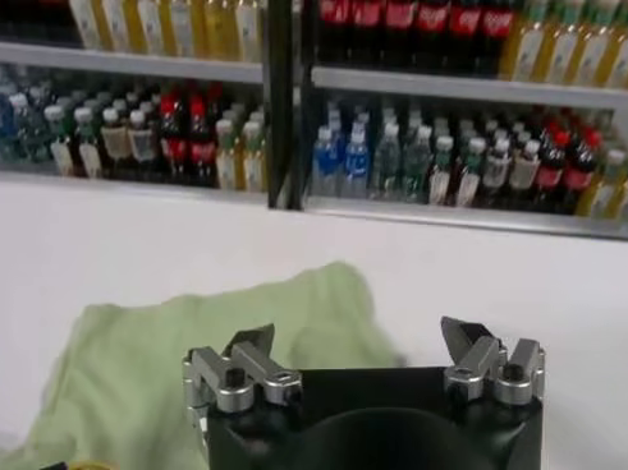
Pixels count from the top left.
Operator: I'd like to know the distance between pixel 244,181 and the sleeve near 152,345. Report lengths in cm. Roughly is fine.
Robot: 93
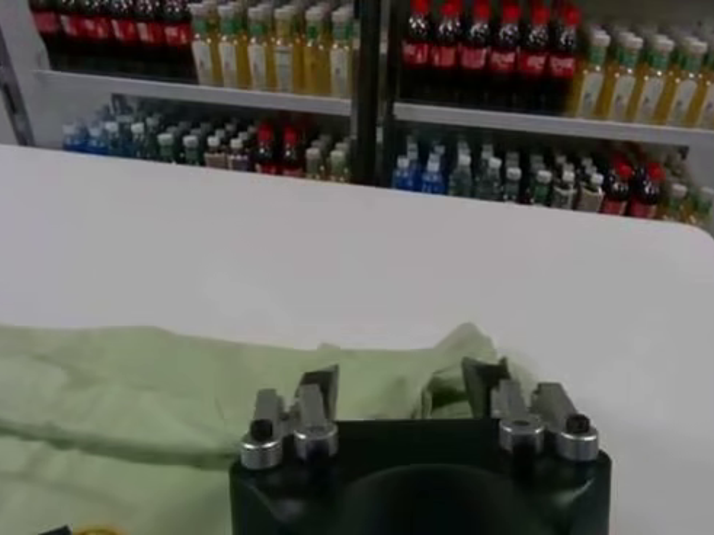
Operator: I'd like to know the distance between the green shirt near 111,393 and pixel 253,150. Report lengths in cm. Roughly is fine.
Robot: 117
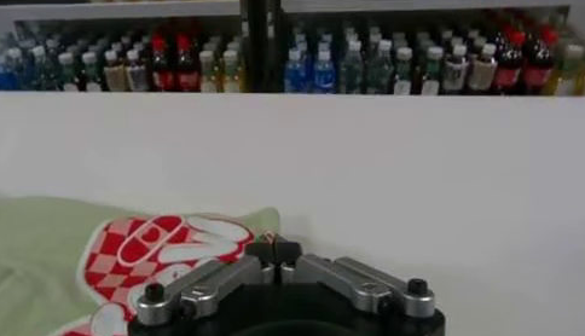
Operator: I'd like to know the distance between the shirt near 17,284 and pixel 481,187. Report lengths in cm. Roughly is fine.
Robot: 31
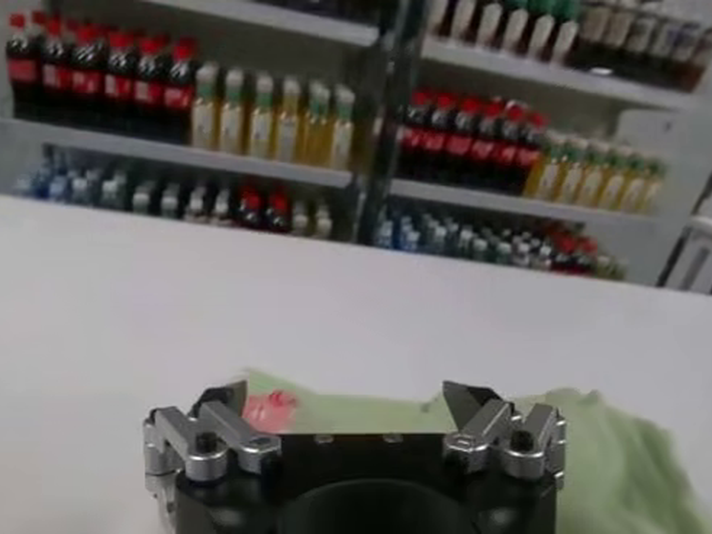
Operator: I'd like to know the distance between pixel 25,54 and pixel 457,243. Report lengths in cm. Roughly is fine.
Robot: 122
